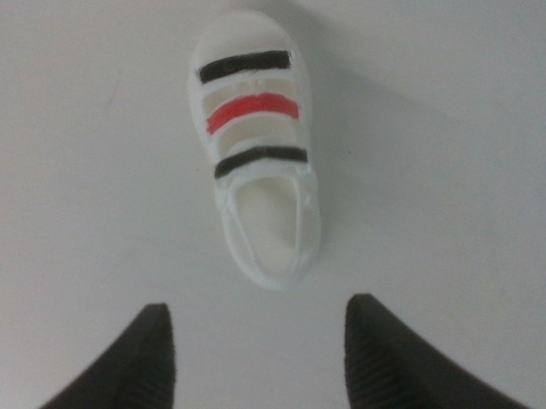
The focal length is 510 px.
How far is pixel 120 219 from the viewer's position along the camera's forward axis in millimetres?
262

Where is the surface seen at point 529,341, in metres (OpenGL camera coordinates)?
(0.135, -0.072, -0.280)

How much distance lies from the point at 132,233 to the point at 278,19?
131 mm

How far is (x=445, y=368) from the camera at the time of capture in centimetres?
8.5

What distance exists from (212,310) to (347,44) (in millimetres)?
153

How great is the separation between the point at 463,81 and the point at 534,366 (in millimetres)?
155

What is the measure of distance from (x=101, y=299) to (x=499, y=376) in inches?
8.40

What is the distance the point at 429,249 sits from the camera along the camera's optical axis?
273 mm

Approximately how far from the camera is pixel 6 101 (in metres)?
0.254

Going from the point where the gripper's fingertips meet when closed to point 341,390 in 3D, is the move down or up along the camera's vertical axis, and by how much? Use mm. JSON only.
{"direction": "down", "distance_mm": 68}

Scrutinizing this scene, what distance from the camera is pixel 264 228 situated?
0.223 m

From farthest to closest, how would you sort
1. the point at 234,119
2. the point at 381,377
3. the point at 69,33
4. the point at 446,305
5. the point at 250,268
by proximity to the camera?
the point at 446,305, the point at 69,33, the point at 250,268, the point at 234,119, the point at 381,377

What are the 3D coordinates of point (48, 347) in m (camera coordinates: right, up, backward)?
(-0.117, -0.075, -0.265)

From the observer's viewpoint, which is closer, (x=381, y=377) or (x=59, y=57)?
(x=381, y=377)

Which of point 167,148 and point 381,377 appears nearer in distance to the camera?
point 381,377

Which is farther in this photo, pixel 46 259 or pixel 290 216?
pixel 46 259

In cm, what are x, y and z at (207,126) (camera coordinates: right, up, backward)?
(-2.8, 3.3, -21.8)

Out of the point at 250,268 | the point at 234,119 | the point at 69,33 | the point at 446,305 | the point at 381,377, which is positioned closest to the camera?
the point at 381,377

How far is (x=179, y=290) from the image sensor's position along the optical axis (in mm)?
267

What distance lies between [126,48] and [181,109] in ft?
0.133

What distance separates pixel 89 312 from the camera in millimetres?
265

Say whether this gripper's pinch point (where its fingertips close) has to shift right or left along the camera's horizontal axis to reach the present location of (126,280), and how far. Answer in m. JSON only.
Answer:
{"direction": "left", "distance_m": 0.074}

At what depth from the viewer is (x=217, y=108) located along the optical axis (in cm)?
21.4

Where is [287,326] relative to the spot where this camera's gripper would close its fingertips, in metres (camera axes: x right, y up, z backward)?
(0.010, -0.033, -0.153)

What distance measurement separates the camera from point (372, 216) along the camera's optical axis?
27.0 centimetres

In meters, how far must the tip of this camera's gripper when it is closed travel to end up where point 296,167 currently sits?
0.098

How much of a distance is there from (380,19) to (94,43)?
0.470ft
